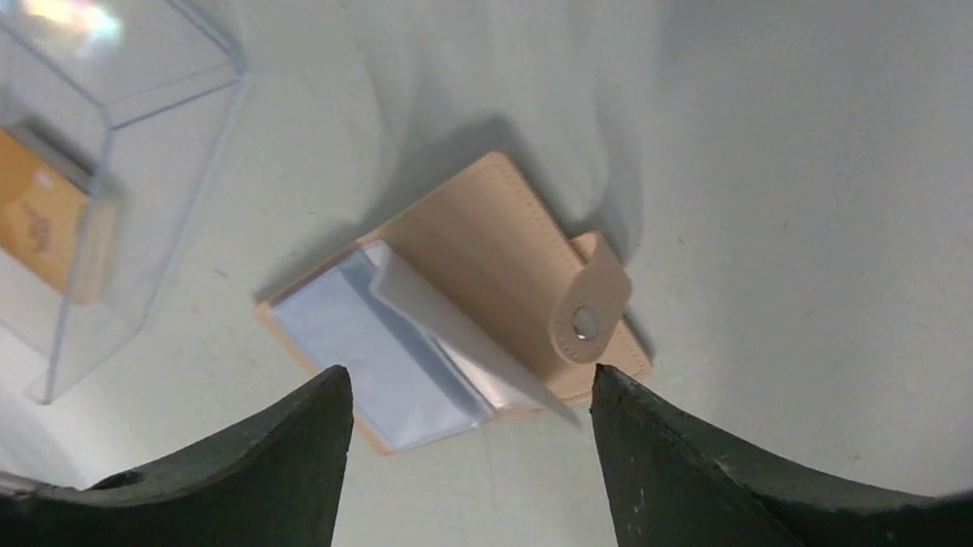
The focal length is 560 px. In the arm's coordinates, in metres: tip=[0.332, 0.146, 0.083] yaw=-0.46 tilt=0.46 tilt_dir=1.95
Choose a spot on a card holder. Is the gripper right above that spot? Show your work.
Card holder: pixel (538, 287)
Spot straight below the gripper: (536, 262)
Error right in the picture ≈ 0.001 m
Error up in the picture ≈ -0.011 m
Picture right, in the arm's axes = (cos(yaw), sin(yaw)) = (cos(-0.46), sin(-0.46)) = (0.896, -0.444)
Picture up, in the arm's axes = (-sin(yaw), cos(yaw)) = (0.444, 0.896)
Move = error right × picture right + error up × picture up = 0.001 × (0.896, -0.444) + (-0.011) × (0.444, 0.896) = (-0.004, -0.010) m
New position = tip + move = (0.332, 0.146) + (-0.004, -0.010) = (0.328, 0.136) m
Distance to move = √((-0.004)² + (-0.010)²) = 0.011 m
Lined up (within 0.02 m)? 0.011 < 0.02, so yes
